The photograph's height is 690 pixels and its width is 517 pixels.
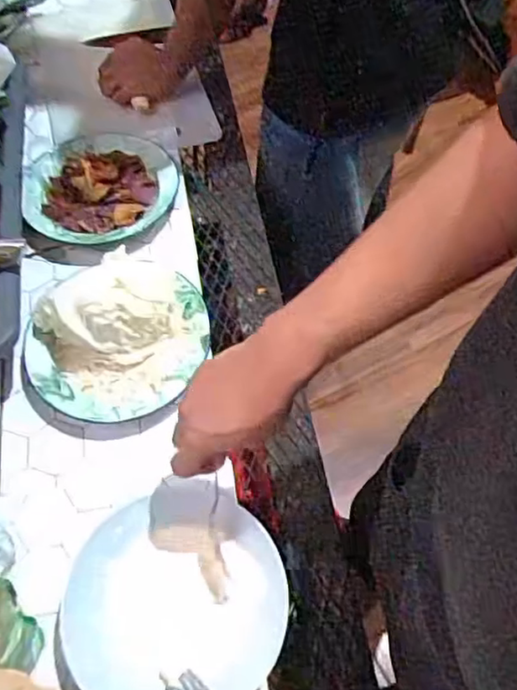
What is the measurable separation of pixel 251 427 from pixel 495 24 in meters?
0.68

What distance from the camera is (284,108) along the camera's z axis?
2.916 ft

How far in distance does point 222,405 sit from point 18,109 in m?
0.58

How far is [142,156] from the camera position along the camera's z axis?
878 millimetres

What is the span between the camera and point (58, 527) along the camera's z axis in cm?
65.0

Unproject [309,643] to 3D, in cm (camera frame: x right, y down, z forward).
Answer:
(4.6, 27.3, 59.1)

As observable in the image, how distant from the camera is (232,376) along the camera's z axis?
0.50m

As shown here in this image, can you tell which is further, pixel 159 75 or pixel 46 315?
pixel 159 75

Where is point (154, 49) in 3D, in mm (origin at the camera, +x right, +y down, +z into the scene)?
(-163, -461, 966)

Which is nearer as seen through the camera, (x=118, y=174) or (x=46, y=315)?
(x=46, y=315)

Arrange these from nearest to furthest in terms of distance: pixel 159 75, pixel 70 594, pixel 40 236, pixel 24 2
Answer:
pixel 70 594, pixel 40 236, pixel 159 75, pixel 24 2

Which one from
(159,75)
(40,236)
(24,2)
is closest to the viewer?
(40,236)

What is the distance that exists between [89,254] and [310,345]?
1.495ft

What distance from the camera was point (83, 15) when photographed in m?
1.13

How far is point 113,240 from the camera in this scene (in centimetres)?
80.6

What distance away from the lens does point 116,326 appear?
27.10 inches

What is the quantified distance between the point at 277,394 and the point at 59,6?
969 mm

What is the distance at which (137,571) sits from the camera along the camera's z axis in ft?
1.98

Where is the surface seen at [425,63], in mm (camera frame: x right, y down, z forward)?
(234, -395, 878)

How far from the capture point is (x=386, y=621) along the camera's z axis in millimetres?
609

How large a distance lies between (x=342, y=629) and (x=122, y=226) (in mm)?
535

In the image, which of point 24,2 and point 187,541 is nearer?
point 187,541

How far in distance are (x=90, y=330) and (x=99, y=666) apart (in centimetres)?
32.4
